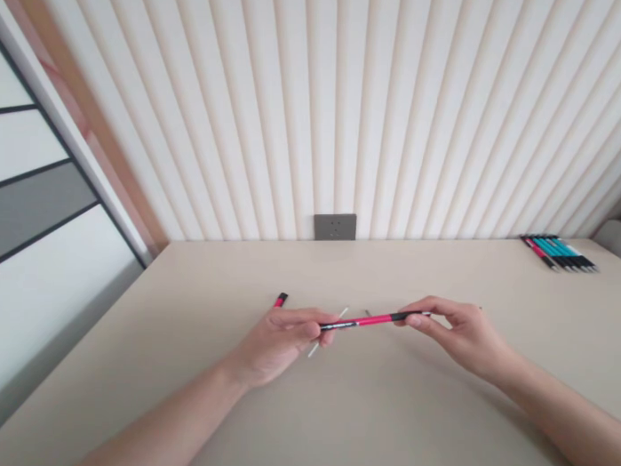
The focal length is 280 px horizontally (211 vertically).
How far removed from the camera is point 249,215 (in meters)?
1.413

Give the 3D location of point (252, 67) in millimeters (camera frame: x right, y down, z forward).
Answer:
(-202, -755, 882)

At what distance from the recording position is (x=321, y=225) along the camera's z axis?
58.6cm

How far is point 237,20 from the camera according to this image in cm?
78.1

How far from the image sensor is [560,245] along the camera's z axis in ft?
1.878

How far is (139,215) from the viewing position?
0.582 m

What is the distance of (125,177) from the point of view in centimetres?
51.5

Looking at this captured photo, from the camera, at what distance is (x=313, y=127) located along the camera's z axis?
1.383 ft

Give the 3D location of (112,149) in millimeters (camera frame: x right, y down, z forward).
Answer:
(-325, -186, 472)

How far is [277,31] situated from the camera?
2.605ft

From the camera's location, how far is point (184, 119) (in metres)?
1.066

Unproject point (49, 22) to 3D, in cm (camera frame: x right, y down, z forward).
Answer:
(-32.3, -34.4, 32.4)
